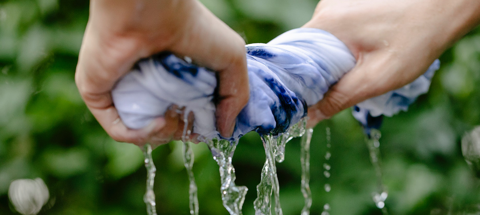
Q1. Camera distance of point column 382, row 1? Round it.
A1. 74 cm.

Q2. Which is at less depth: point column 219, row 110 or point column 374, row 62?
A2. Point column 219, row 110 is nearer.

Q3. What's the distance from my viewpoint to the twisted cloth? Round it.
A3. Estimated at 61 cm.

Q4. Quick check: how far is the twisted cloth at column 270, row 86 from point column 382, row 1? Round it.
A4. I get 21 cm.

